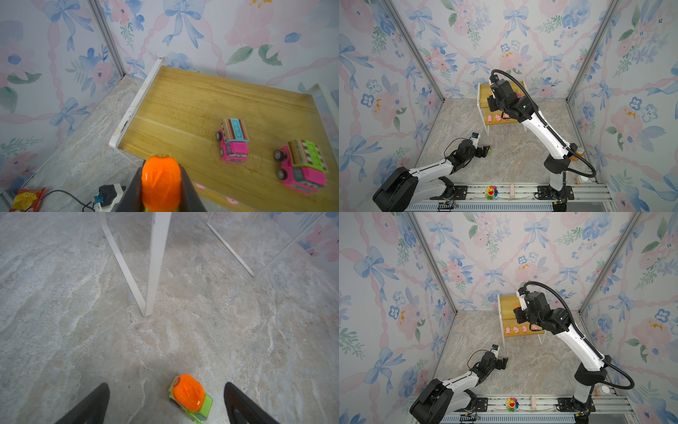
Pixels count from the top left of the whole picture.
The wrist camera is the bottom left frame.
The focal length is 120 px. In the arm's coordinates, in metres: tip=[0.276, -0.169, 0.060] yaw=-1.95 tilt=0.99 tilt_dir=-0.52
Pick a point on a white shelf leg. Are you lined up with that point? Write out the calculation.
White shelf leg: pixel (156, 263)
Going straight down, the gripper lands at: (156, 389)
Offset right in the picture ≈ -0.017 m
Offset up in the picture ≈ 0.085 m
Picture right, in the arm's axes = (cos(yaw), sin(yaw)) = (cos(-1.95), sin(-1.95)) = (-0.370, -0.929)
Picture up, in the arm's axes = (-sin(yaw), cos(yaw)) = (0.929, -0.370)
Move = offset right × picture right + offset up × picture up = -0.017 × (-0.370, -0.929) + 0.085 × (0.929, -0.370) = (0.085, -0.016) m
Goal = tip + move = (0.276, -0.169) + (0.085, -0.016) = (0.361, -0.185) m
Length of the move = √(0.085² + (-0.016)²) = 0.086 m
Lined up (within 0.02 m)? 0.086 ≥ 0.02, so no
